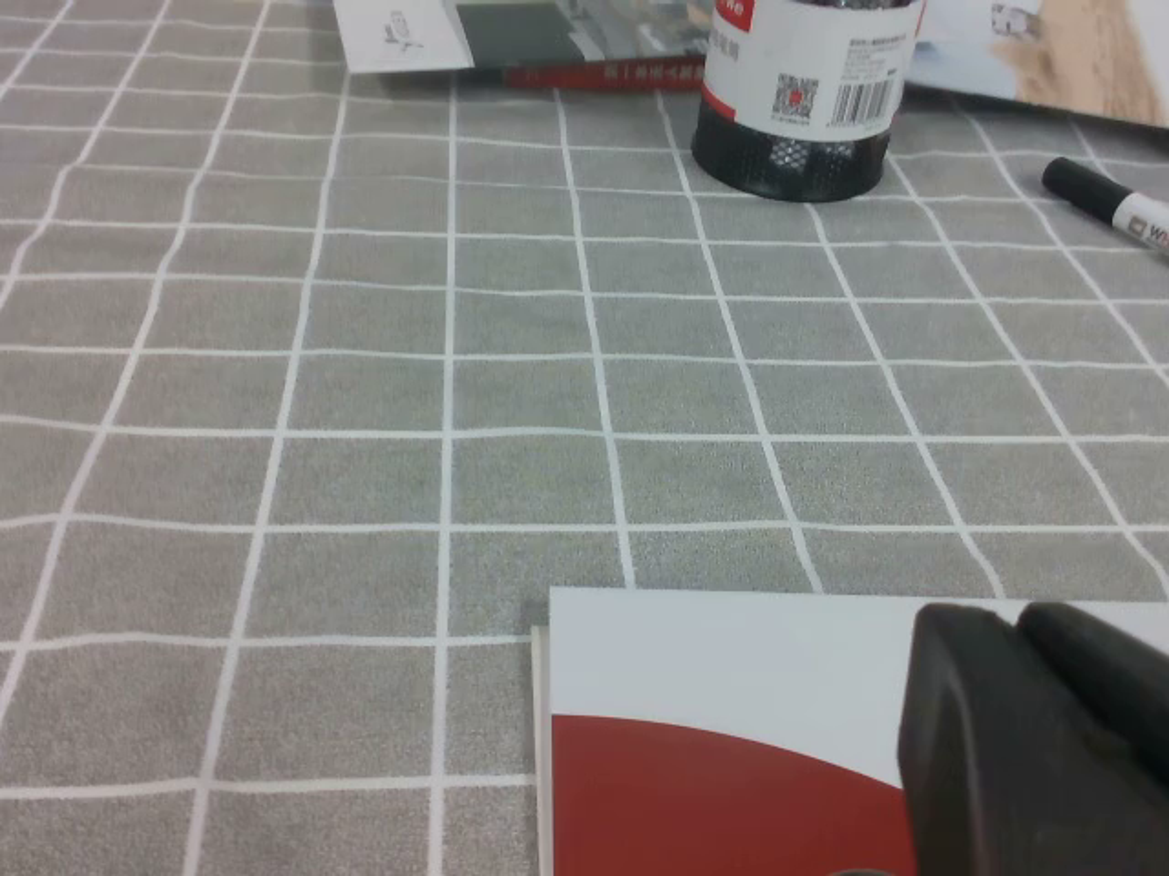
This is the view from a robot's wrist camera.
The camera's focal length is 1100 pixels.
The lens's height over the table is twenty-one centimetres.
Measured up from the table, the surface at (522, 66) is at two centimetres.
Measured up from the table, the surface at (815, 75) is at five centimetres.
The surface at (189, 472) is zero centimetres above the table.
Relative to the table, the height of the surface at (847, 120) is three centimetres.
